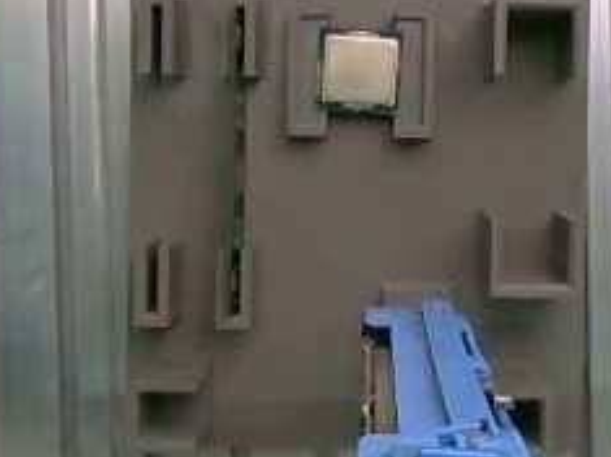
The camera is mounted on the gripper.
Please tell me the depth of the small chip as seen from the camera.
It's roughly 0.454 meters from the lens.
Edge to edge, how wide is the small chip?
That'd be about 0.033 meters.
